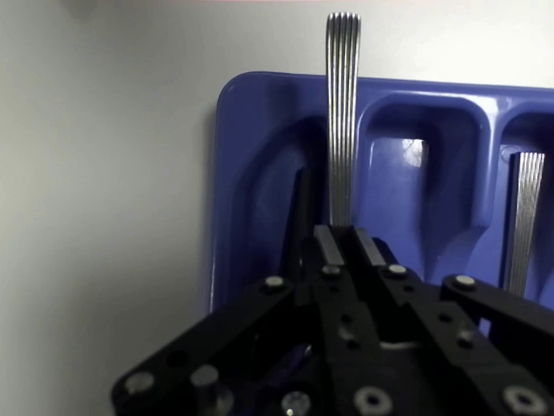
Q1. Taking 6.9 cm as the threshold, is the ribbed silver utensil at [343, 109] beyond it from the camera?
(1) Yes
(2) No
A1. (1)

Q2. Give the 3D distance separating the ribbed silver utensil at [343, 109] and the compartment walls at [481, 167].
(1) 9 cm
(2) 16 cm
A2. (1)

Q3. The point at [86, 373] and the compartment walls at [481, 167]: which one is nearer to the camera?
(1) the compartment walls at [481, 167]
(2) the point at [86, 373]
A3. (1)

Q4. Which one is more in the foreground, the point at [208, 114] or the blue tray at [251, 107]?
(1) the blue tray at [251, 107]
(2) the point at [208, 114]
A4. (1)

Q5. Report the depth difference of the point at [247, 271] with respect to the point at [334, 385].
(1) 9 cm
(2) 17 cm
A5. (2)

